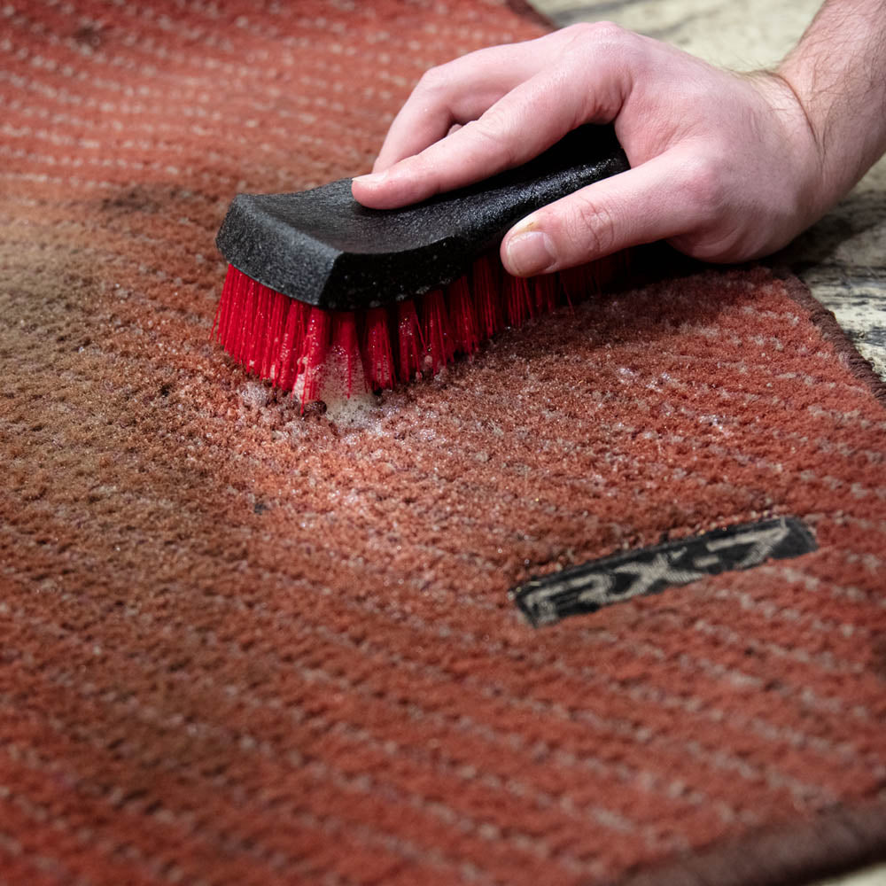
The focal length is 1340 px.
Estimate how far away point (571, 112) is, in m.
0.42
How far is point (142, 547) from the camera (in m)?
0.37
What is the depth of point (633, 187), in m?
0.41
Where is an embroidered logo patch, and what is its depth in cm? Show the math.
Location: (660, 567)
Edges: (519, 604), (809, 530)
Span in the image = √((809 − 519)² + (604 − 530)²) = 299 px
Actual span ≈ 8.0 cm
Depth = focal length × actual span ÷ span in the image = 1340 × 8.0 ÷ 299 = 35.9 cm
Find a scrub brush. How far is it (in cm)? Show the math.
Location: (393, 273)
Edges: (213, 330), (627, 167)
Span in the image = √((627 − 213)² + (330 − 167)²) = 445 px
Actual span ≈ 13.5 cm
Depth = focal length × actual span ÷ span in the image = 1340 × 13.5 ÷ 445 = 40.7 cm
